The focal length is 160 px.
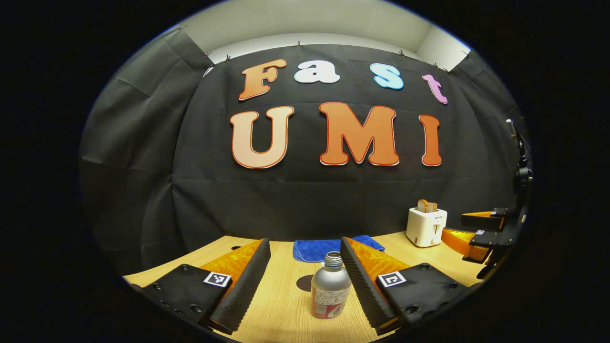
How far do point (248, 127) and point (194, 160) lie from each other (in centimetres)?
35.7

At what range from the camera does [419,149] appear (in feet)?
1.945

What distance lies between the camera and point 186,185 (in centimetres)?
64.4

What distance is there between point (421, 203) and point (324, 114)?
2.131ft

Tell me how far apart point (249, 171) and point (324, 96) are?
1.764ft

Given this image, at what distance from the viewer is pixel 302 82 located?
2.135ft

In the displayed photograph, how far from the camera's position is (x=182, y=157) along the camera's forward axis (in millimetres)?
646

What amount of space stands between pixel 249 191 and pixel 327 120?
0.499m

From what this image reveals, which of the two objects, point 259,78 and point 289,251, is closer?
point 289,251

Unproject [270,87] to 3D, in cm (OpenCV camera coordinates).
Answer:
(-17.6, -50.5, 65.0)

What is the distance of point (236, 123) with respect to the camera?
25.59 inches

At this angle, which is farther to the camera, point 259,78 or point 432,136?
point 259,78

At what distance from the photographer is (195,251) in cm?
42.5

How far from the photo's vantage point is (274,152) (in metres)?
0.648

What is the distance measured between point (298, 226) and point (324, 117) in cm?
56.6

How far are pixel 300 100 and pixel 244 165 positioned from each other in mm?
433

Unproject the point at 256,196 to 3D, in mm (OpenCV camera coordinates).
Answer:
(-214, 107, 647)

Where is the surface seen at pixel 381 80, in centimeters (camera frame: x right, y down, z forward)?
(44.6, -62.2, 64.4)

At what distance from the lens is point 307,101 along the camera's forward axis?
0.649 meters

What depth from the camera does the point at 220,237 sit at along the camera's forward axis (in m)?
0.646
